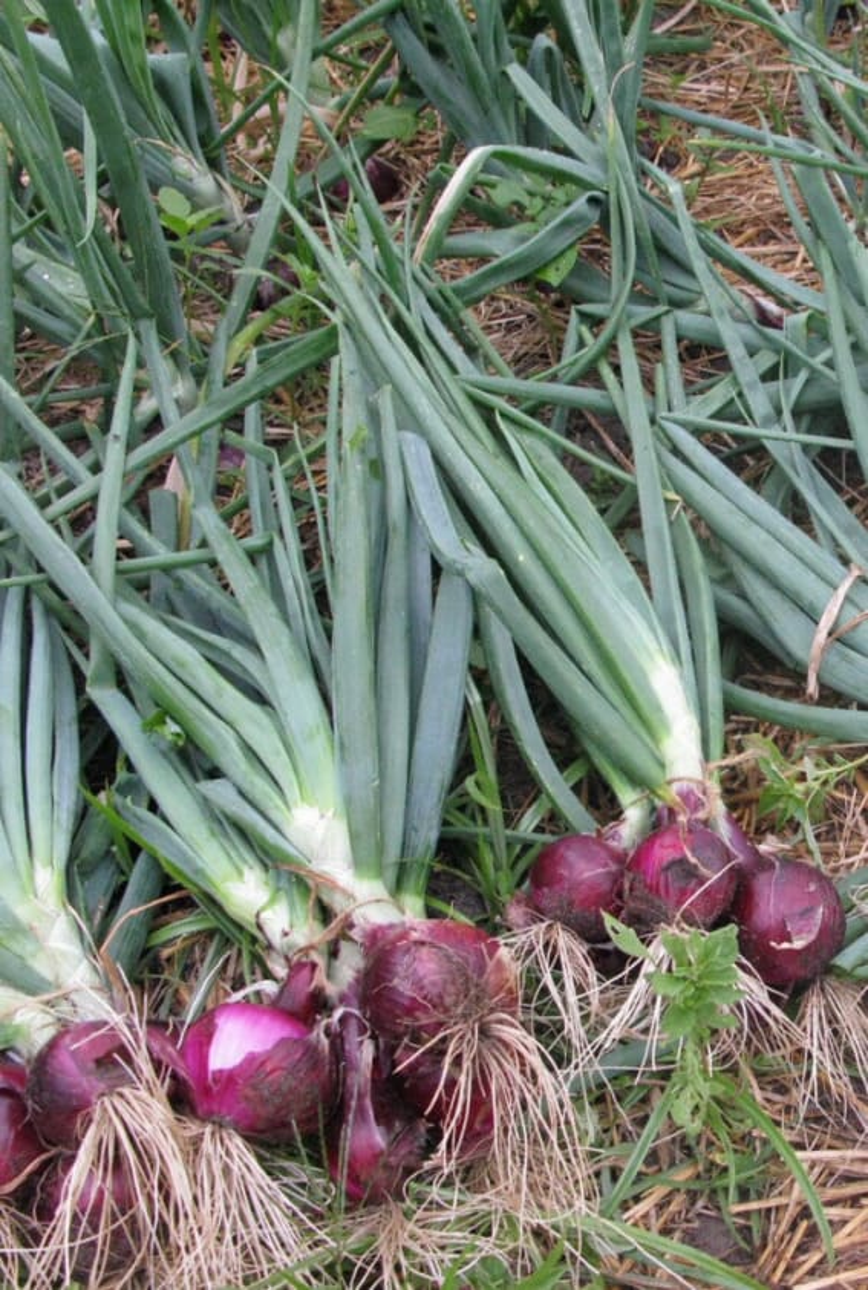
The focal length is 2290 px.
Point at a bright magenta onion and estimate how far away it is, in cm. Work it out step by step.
Location: (434, 978)
Endpoints: (362, 981), (516, 975)
Apparent size = √((516 − 362)² + (981 − 975)²) = 154 px
Real size ≈ 6.5 cm
Depth = focal length × real size ÷ apparent size = 2290 × 6.5 ÷ 154 = 96.7 cm
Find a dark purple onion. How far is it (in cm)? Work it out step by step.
Location: (371, 1122)
Endpoints: (354, 1009), (381, 1198)
Apparent size = √((381 − 354)² + (1198 − 1009)²) = 191 px
Real size ≈ 8.0 cm
Depth = focal length × real size ÷ apparent size = 2290 × 8.0 ÷ 191 = 95.9 cm
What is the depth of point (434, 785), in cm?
105.1
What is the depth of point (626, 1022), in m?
0.982
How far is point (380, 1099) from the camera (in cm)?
96.3
